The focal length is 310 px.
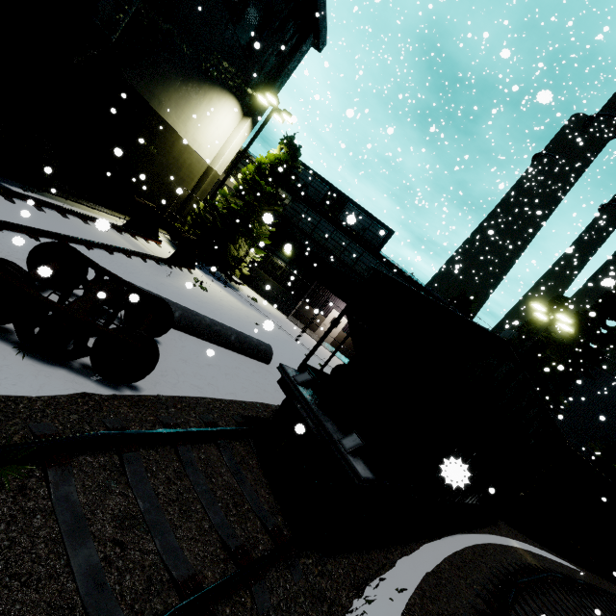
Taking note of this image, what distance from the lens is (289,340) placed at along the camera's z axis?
55.3ft

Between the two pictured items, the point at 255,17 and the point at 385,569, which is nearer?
the point at 385,569

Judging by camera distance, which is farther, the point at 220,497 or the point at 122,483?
the point at 220,497

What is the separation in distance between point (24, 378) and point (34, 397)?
1.29 ft

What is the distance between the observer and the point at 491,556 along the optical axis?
31.0ft

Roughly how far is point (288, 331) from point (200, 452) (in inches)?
540

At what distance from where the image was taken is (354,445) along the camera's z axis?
5000 mm

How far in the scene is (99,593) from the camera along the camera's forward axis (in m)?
2.72

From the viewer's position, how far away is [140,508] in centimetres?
361

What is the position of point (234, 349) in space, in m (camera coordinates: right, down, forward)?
(-2.40, 1.36, 10.03)

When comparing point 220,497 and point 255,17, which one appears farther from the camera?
point 255,17

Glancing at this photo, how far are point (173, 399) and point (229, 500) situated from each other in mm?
2206

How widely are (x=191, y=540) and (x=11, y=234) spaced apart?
7.58 metres

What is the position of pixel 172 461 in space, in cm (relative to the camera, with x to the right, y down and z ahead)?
(-198, 224, 450)

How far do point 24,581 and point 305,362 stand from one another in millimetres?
5030

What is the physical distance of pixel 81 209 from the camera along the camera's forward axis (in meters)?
12.4

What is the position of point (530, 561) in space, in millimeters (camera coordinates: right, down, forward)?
(8291, 9437, 11461)

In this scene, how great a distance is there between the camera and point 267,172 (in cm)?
1806

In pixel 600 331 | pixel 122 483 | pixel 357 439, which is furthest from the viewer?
pixel 600 331

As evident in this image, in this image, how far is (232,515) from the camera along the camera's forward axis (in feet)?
14.4

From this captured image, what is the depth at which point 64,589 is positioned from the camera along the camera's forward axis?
2.62 metres

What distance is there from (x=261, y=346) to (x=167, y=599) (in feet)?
26.3

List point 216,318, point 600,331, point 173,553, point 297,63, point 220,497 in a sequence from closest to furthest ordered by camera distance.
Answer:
point 173,553 < point 220,497 < point 216,318 < point 297,63 < point 600,331
